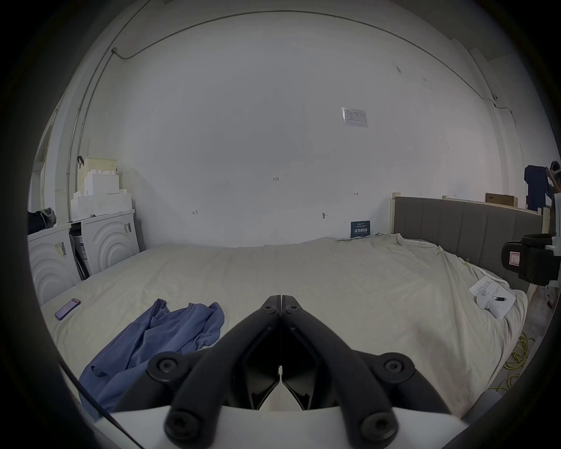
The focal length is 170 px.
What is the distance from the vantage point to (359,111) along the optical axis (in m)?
1.062

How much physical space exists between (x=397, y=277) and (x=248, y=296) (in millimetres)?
576

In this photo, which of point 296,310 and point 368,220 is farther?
point 368,220

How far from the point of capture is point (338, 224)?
1.218 meters

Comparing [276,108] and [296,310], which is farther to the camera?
[276,108]

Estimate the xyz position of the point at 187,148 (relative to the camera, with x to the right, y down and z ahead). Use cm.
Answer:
(-74.7, -61.0, 109.4)

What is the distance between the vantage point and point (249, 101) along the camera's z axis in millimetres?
1042

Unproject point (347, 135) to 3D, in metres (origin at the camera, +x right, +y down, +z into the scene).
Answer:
(0.516, -0.702, 1.104)

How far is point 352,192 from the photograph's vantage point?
118.1cm

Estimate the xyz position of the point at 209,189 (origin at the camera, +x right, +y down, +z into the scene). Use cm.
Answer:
(-54.2, -27.1, 115.8)

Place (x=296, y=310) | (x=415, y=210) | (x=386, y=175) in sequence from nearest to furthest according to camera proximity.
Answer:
1. (x=296, y=310)
2. (x=415, y=210)
3. (x=386, y=175)

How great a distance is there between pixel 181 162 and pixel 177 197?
28.4cm

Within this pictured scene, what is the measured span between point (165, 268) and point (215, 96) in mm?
1319

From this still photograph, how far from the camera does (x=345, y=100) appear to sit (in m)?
1.045

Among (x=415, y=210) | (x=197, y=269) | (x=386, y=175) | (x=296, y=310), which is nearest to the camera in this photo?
(x=296, y=310)

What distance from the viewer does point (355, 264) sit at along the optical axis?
0.706 m

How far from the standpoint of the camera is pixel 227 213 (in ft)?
3.906

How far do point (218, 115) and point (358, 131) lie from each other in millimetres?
1119

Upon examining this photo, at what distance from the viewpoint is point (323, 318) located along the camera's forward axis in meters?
0.404

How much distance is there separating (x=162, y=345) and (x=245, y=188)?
3.481ft

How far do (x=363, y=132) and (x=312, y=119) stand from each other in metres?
0.436

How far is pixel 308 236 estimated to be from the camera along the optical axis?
1.228m

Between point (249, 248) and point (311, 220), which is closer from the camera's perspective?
point (249, 248)
